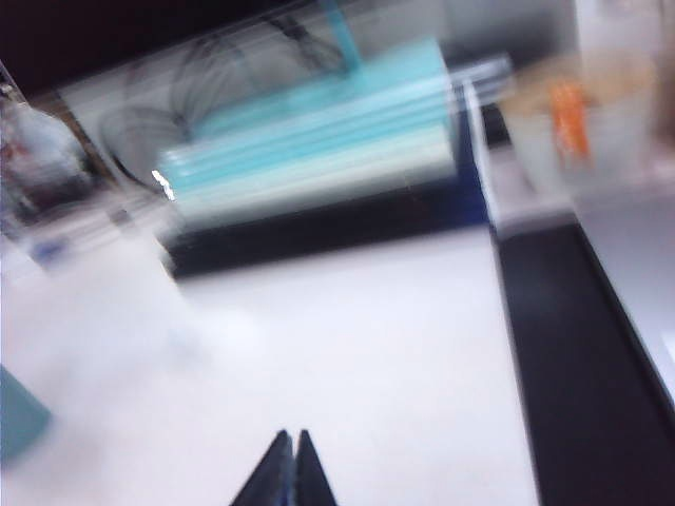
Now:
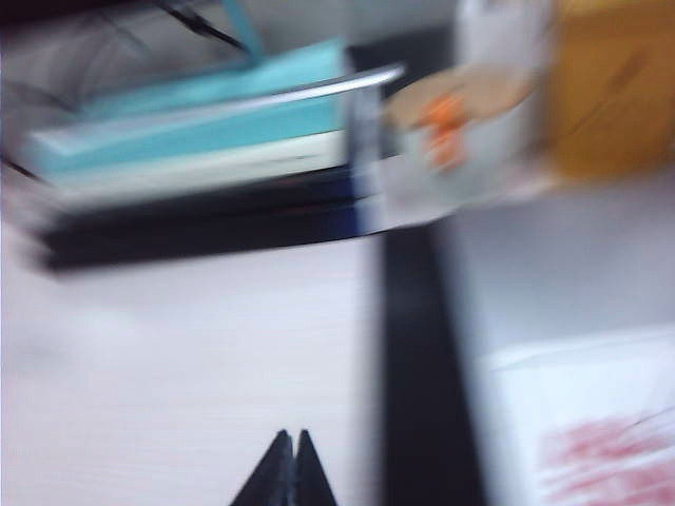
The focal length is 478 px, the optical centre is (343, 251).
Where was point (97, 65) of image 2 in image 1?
[210, 84]
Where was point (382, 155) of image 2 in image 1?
[493, 148]
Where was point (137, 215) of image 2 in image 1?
[255, 221]
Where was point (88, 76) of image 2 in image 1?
[202, 95]
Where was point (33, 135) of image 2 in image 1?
[159, 154]
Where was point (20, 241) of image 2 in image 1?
[152, 251]
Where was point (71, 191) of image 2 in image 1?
[195, 202]
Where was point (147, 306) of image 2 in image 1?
[268, 307]
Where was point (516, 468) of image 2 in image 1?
out of view
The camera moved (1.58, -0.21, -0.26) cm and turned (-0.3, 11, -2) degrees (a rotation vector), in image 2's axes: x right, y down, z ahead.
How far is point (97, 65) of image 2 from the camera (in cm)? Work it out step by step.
Match in image 1: (210, 84)
Lens distortion: small
Corrected for the turn = (210, 84) rotated by (0.3, -11, 2) degrees = (110, 62)
Parallax in x = 110 − 97 = 13 px
Pixels from centre = 110 − 343 = -233 px
Depth = (focal length × move right − pixels from centre × move ahead) ÷ parallax = (478 × 1.58 − (-233) × (-0.26)) ÷ 13 = (755.24 − 60.58) ÷ 13 = 694.66 ÷ 13 = 53.4 cm
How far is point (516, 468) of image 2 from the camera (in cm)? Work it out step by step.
Match in image 1: out of view, so can't triangulate
Depth ≈ 19.7 cm
